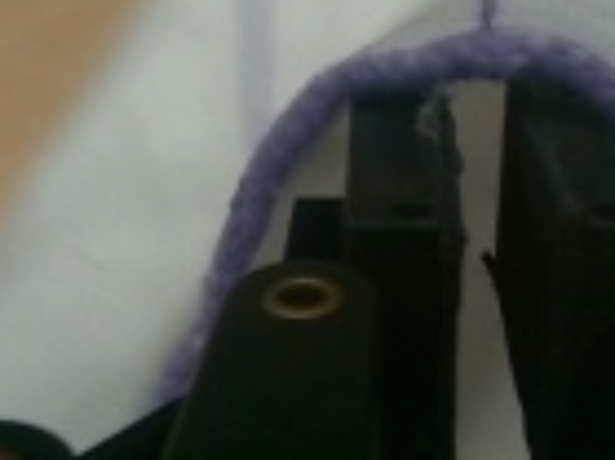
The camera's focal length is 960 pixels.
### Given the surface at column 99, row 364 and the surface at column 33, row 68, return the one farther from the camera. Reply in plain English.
Of the surface at column 99, row 364 and the surface at column 33, row 68, the one with the larger depth is the surface at column 33, row 68.

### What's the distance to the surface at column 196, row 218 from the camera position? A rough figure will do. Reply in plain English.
From the viewpoint of this photo, the surface at column 196, row 218 is 16 cm away.

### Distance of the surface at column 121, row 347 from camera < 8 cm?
no

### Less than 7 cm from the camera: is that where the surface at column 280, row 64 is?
no

